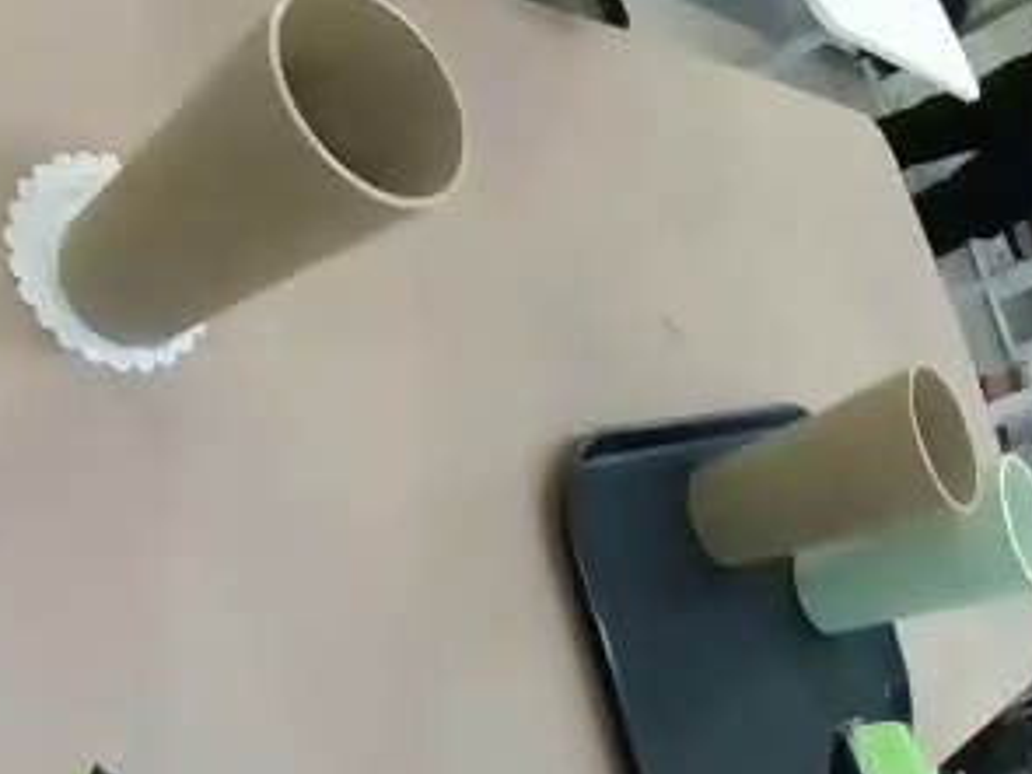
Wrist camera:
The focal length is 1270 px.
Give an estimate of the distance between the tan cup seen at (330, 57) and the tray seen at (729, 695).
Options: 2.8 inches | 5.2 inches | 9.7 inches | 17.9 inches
17.9 inches
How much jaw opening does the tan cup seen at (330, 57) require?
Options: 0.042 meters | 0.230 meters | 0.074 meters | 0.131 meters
0.074 meters
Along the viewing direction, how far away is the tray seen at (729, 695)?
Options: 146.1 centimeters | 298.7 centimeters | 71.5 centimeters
71.5 centimeters
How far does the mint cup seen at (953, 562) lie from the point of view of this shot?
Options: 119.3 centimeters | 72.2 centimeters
72.2 centimeters
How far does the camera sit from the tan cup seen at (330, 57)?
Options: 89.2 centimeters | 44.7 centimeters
44.7 centimeters
